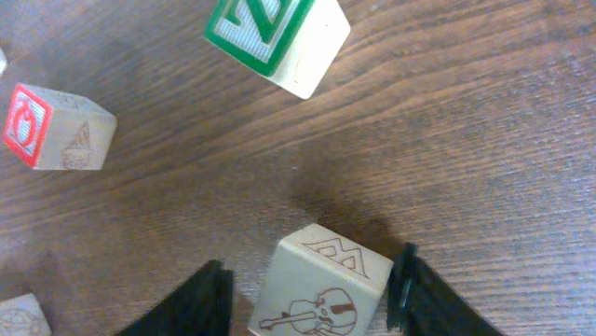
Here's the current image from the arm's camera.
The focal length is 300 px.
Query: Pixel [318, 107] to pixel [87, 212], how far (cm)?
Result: approx. 14 cm
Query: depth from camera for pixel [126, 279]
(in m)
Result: approx. 0.15 m
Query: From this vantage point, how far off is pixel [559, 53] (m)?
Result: approx. 0.09 m
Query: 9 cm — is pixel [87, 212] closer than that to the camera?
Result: no
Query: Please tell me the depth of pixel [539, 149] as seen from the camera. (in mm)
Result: approx. 88 mm
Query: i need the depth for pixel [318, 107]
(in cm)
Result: approx. 11 cm
